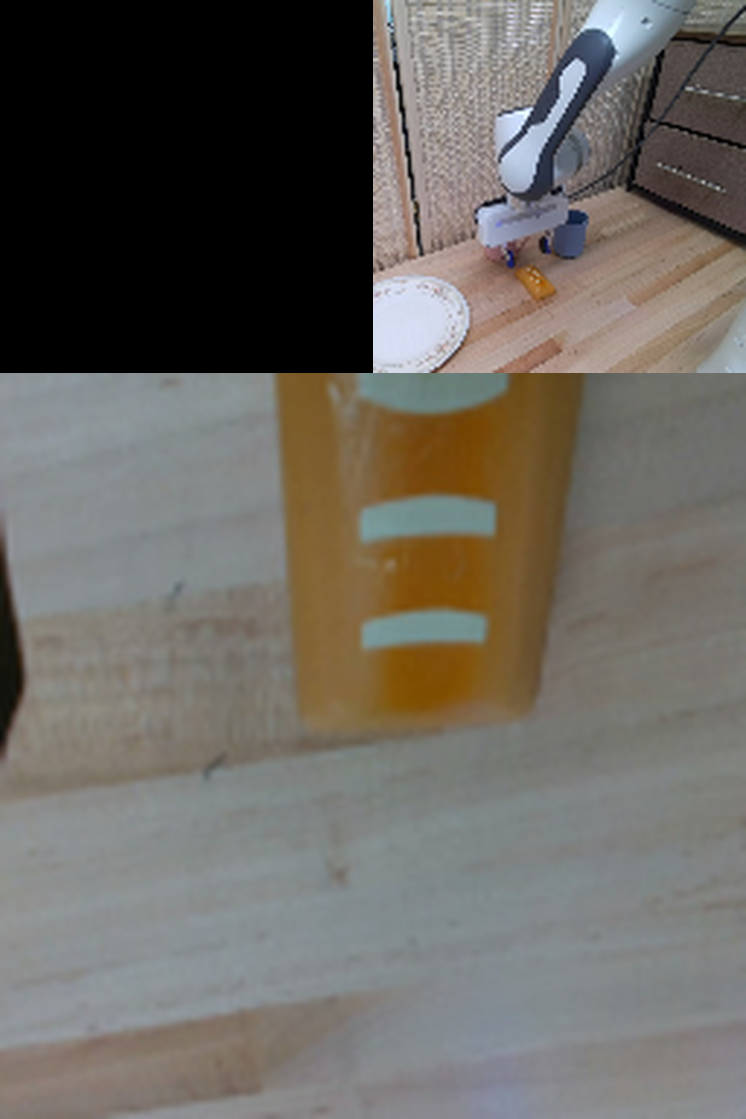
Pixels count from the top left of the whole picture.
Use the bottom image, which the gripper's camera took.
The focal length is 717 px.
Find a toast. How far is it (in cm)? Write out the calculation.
Location: (433, 550)
Edge pixels: (288, 553), (557, 553)
Apparent size = 557 - 288 = 269 px
Actual size ~ 4.6 cm
Distance from the camera = focal length * actual size / apparent size = 717 * 4.6 / 269 = 12.3 cm
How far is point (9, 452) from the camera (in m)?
0.127
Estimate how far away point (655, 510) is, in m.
0.140
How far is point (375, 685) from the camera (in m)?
0.126
